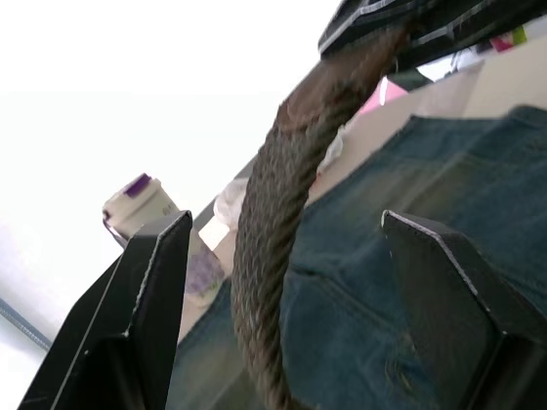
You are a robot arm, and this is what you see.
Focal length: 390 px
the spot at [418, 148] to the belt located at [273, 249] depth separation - 40 centimeters
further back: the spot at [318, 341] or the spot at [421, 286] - the spot at [318, 341]
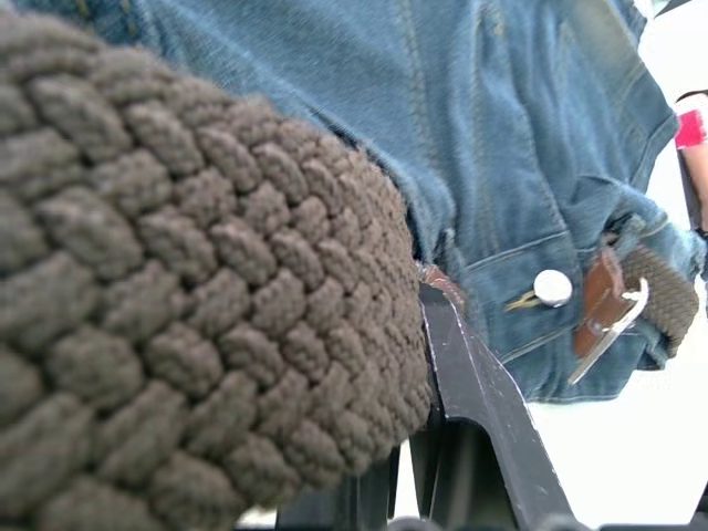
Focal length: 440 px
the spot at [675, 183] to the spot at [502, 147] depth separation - 30 centimeters
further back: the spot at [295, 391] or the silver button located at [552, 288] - the silver button located at [552, 288]
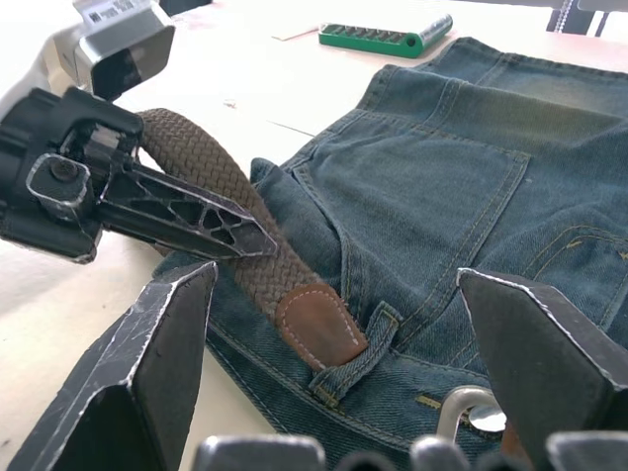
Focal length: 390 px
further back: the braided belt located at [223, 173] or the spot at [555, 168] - the spot at [555, 168]
